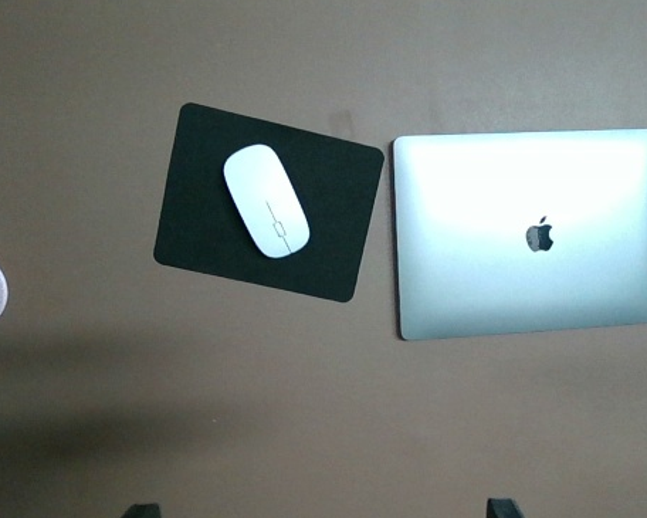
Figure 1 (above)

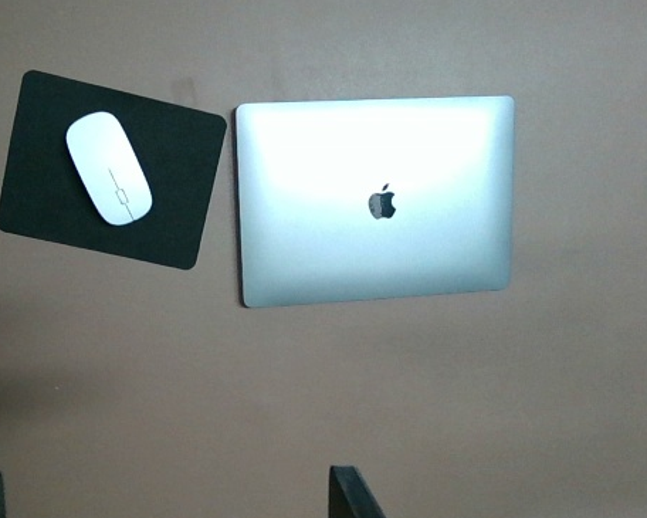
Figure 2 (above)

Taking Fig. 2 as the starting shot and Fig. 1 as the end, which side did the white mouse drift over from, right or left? left
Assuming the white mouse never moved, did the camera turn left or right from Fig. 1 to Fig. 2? right
